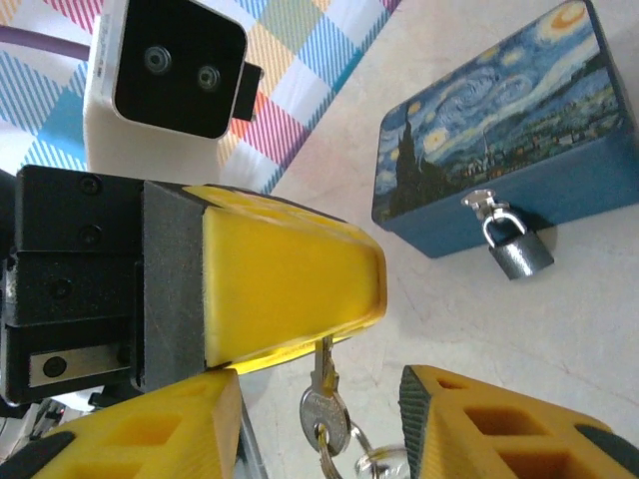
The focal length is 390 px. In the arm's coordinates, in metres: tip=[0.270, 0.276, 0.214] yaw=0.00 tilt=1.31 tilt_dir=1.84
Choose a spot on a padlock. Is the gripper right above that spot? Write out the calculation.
Padlock: pixel (522, 256)
Where the gripper would land: (321, 388)
Error right in the image ~ 0.019 m
Error up in the image ~ 0.134 m
Image right, in the arm's axes = (cos(yaw), sin(yaw)) = (cos(0.00), sin(0.00)) = (1.000, 0.000)
Image up, in the arm's axes = (-sin(yaw), cos(yaw)) = (0.000, 1.000)
Move = error right * image right + error up * image up = 0.019 * (1.000, 0.000) + 0.134 * (0.000, 1.000) = (0.019, 0.134) m
Goal = tip + move = (0.270, 0.276) + (0.019, 0.134) = (0.289, 0.410) m
Distance to move = sqrt(0.019**2 + 0.134**2) = 0.135 m
Lined up (within 0.02 m)? 0.135 >= 0.02, so no
